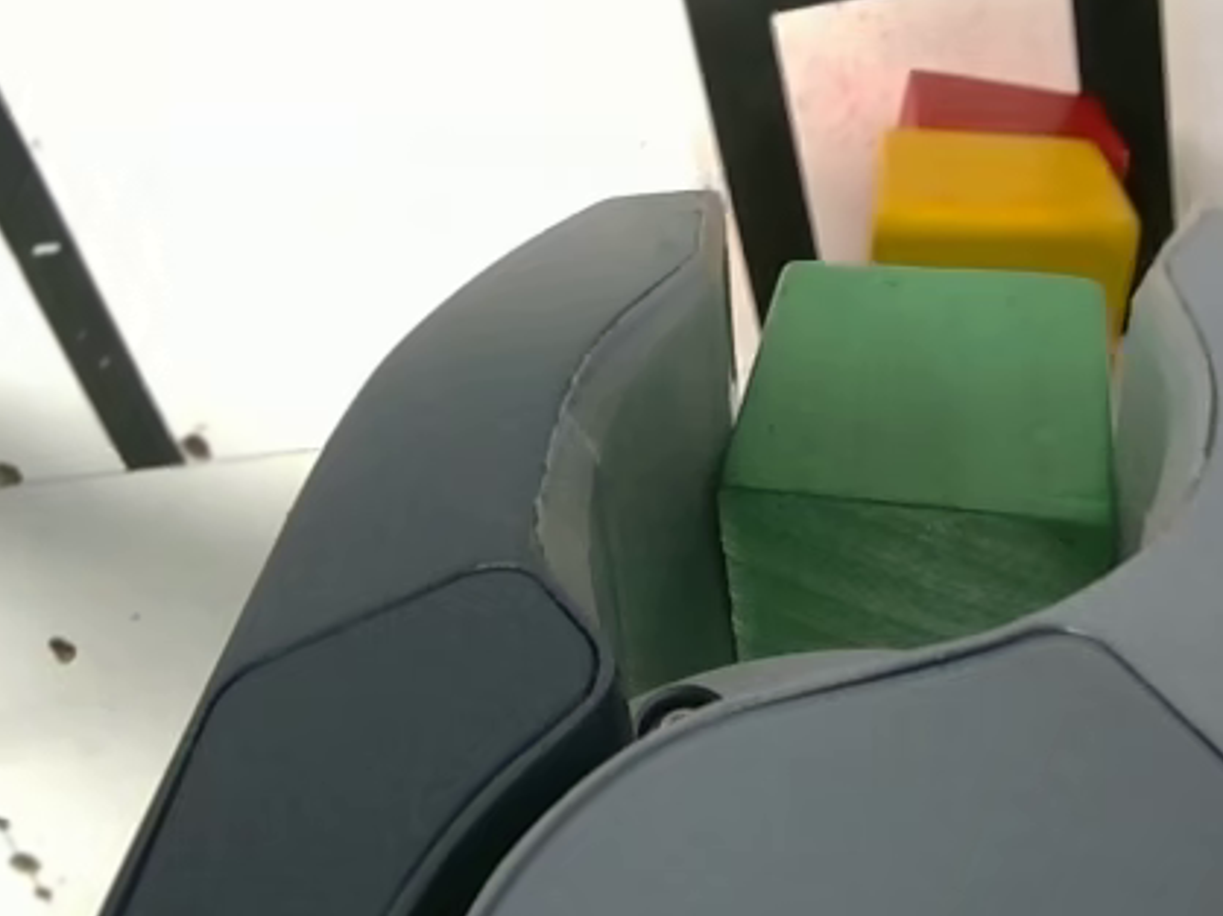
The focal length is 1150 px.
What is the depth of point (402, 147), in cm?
26.8
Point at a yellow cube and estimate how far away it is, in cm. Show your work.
Location: (961, 197)
Endpoints: (882, 171), (1136, 249)
Apparent size = √((1136 - 882)² + (249 - 171)²) = 266 px
Physical size ≈ 4.2 cm
Distance from the camera = focal length × physical size / apparent size = 1150 × 4.2 / 266 = 18.2 cm
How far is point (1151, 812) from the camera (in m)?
0.054
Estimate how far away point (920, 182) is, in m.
0.184
